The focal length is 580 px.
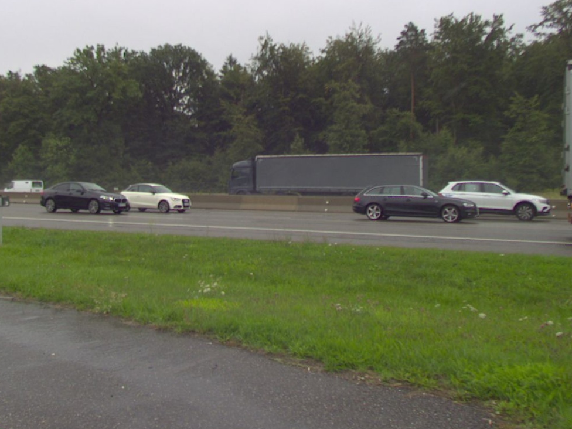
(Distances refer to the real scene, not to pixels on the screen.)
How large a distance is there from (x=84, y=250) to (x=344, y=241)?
18.5 ft

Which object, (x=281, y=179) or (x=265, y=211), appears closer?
(x=265, y=211)

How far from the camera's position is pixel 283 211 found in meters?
32.8

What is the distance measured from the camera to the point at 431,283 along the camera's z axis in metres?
9.03

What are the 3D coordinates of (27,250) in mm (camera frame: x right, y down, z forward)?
(-5704, 783, 12353)

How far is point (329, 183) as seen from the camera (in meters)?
47.2

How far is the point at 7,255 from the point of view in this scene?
11.9 m

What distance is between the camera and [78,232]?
46.4ft

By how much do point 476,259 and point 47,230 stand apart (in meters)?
10.5

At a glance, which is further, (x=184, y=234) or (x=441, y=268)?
(x=184, y=234)

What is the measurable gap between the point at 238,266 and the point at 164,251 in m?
2.20

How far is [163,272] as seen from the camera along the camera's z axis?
10269 millimetres

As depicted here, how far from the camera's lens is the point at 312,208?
32.2 m

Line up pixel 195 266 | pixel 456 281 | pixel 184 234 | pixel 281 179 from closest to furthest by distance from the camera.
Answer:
1. pixel 456 281
2. pixel 195 266
3. pixel 184 234
4. pixel 281 179

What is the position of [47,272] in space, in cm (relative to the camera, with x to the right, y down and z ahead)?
(-402, 95, 951)

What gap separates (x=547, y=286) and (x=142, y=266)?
258 inches

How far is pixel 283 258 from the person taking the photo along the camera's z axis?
10697mm

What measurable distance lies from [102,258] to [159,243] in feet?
4.59

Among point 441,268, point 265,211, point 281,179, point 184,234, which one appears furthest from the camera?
point 281,179

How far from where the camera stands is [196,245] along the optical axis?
1226 centimetres

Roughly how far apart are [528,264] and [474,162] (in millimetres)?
65707

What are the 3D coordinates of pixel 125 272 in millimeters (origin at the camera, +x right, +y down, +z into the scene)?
(-2812, 994, 10025)

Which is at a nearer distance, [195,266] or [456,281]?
[456,281]
